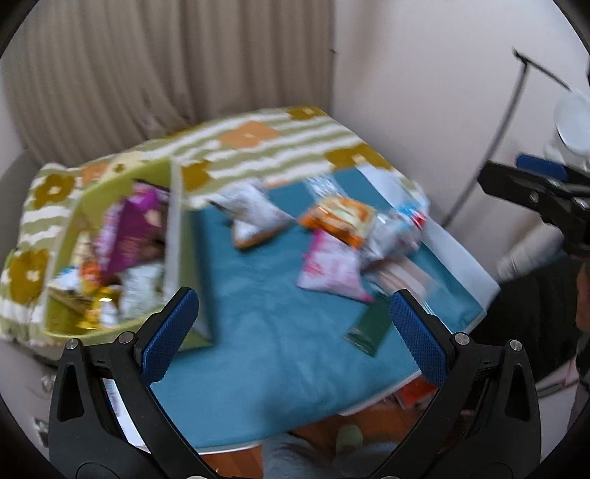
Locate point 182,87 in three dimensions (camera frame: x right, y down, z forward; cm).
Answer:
(-65.4, -83.3, 101.6)

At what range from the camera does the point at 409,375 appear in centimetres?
24.5

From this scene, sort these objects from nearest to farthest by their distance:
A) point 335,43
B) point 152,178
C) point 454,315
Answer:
point 454,315 → point 152,178 → point 335,43

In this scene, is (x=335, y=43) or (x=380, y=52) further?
(x=335, y=43)

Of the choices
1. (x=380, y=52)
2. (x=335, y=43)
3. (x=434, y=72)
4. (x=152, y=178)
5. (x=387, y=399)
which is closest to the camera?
(x=387, y=399)

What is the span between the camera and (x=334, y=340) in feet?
0.976

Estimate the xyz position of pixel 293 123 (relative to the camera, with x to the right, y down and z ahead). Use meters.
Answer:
(-0.003, -0.598, 1.180)

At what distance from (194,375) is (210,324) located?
0.290ft

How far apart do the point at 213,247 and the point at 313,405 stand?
0.325 m

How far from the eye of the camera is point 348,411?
223mm

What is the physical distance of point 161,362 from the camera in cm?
6.6

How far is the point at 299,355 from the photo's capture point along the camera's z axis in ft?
0.937

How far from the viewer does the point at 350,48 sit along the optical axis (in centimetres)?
100.6

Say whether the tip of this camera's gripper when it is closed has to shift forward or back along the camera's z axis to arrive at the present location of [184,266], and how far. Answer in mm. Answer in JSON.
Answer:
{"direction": "forward", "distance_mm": 146}

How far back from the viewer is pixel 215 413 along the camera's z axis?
8.67 inches

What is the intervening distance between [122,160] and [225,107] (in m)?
0.718

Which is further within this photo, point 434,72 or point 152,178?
point 434,72

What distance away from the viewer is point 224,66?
3.476 feet

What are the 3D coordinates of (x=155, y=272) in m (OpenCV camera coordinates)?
(-0.205, 0.064, 0.287)

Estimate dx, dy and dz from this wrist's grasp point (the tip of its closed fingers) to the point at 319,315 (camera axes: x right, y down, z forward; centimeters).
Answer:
(3.8, 9.6, 19.6)

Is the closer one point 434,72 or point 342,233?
point 342,233

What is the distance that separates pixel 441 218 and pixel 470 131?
403 mm

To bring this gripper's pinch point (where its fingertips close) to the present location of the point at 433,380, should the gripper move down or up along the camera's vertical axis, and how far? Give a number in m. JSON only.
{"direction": "down", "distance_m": 0.023}

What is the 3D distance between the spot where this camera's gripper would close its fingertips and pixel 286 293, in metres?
0.234

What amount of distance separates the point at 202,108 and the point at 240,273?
4.193 ft

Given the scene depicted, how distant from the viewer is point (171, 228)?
10.86 inches

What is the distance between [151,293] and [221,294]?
0.393 ft
